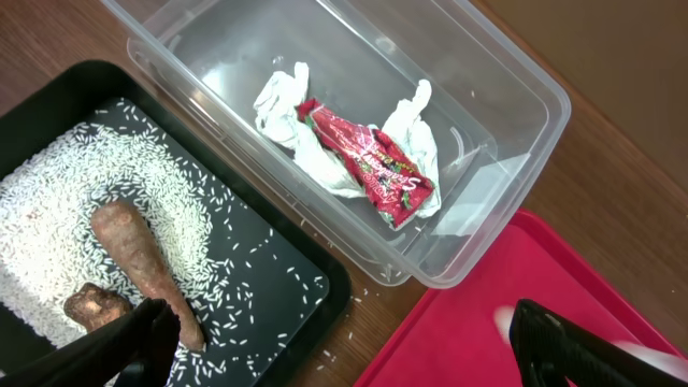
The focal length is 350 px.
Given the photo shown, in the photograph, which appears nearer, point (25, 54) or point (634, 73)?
point (25, 54)

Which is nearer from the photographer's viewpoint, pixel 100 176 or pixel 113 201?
pixel 113 201

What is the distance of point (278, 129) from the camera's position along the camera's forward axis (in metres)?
0.297

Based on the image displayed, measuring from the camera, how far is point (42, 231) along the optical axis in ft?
0.866

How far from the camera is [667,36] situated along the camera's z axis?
1.013 ft

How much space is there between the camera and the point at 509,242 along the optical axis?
1.115 feet

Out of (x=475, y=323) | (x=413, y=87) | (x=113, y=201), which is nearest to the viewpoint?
(x=113, y=201)

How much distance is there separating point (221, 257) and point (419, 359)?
190mm

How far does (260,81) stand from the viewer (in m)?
0.328

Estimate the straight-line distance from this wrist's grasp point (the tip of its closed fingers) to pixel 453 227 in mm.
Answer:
193

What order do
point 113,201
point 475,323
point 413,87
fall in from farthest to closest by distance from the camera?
point 413,87, point 475,323, point 113,201

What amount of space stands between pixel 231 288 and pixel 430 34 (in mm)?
273

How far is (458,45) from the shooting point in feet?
0.954

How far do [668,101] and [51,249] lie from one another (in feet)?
1.875

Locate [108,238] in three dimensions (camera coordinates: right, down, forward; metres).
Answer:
(-0.168, 0.030, 0.246)

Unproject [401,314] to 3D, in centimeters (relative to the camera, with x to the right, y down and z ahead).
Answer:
(5.1, 10.4, 30.7)

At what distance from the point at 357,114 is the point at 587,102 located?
27.6cm

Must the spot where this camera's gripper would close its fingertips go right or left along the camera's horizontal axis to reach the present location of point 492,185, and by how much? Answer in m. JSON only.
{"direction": "right", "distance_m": 0.116}

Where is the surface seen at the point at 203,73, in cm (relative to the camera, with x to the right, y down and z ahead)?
(-12.9, -11.3, 31.9)

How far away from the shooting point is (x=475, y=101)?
1.081 feet

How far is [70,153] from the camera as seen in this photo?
28.0cm

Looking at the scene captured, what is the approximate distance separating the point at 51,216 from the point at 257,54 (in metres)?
0.219

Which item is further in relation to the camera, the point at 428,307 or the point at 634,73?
the point at 634,73

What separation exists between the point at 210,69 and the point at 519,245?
0.340m

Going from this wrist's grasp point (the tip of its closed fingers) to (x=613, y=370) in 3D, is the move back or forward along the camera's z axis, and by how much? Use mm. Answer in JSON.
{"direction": "back", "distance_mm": 36}

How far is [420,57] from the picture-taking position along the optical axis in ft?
1.099

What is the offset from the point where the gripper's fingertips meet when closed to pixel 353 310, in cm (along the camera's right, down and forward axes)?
(0.9, 6.5, 20.5)
